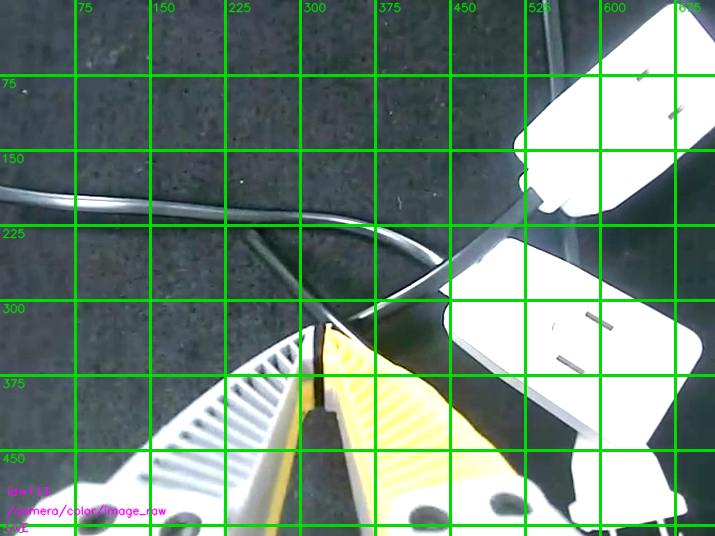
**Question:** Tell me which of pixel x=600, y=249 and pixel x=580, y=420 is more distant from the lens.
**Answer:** pixel x=600, y=249

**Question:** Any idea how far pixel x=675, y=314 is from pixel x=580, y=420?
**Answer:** 5.0 centimeters

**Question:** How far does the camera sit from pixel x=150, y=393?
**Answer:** 13.9 centimeters

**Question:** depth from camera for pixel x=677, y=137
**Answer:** 11.7 centimeters

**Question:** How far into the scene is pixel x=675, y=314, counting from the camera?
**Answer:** 13.4 centimeters

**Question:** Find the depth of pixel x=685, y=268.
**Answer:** 13.6 centimeters

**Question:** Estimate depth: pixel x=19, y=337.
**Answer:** 14.3 centimeters

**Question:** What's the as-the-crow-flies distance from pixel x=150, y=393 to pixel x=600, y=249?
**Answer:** 12.8 centimeters

